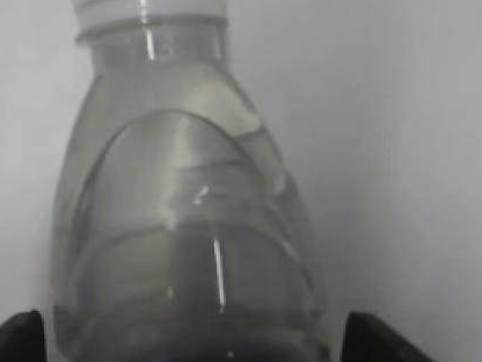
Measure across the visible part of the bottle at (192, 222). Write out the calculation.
Physical span: about 7.0 cm
Endpoints: (54, 233), (304, 214)
Apparent span = sqrt((304 - 54)^2 + (233 - 214)^2) = 251 px
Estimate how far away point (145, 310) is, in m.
0.143
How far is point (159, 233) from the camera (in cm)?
14.8
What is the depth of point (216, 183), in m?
0.151
